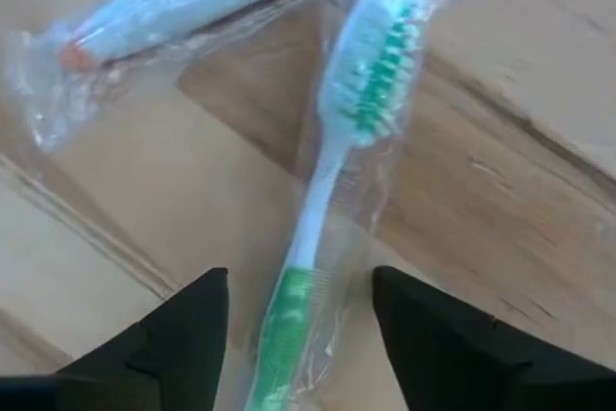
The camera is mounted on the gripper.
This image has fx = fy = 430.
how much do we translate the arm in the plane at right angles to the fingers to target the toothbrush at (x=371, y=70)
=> right: 0.8 centimeters, up: 5.2 centimeters
